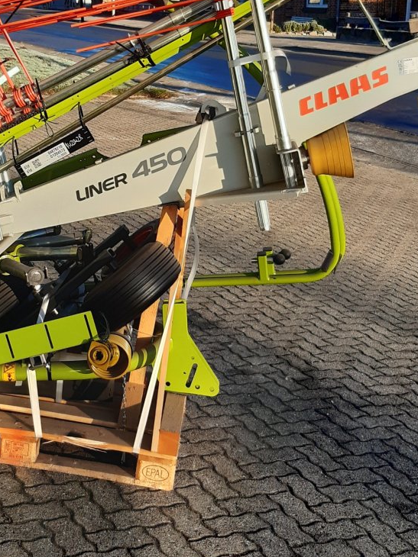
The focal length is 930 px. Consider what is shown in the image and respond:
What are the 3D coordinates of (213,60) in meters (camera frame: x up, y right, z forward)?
(5.93, 0.12, 25.17)

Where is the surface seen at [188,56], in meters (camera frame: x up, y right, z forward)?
(1.10, -0.10, 4.56)

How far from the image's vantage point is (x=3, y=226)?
4.18m

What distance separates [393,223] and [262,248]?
2.09 meters

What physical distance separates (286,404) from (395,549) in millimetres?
1364

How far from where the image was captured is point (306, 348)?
6.17 m

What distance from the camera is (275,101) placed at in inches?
157

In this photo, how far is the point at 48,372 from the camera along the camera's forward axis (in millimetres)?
4251

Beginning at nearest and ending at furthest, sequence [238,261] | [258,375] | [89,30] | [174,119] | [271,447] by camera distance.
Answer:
1. [271,447]
2. [258,375]
3. [238,261]
4. [174,119]
5. [89,30]

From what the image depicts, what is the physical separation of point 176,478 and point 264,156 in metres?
1.56

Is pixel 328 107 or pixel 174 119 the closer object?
pixel 328 107

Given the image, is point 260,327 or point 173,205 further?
point 260,327

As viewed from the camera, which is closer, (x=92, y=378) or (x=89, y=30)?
(x=92, y=378)

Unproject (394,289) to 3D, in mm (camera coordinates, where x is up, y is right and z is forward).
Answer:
(-80, 1475, 7659)

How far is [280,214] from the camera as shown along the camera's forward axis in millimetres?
10038

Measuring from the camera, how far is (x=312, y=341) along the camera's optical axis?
6.31 metres

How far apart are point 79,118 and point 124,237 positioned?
70 cm

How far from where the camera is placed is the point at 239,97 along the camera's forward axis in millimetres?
4000

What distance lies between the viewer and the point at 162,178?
4150 millimetres

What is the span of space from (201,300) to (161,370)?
9.05 feet

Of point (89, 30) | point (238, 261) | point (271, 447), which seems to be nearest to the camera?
point (271, 447)

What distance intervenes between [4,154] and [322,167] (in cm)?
154

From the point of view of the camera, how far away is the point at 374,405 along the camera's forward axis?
5439 millimetres
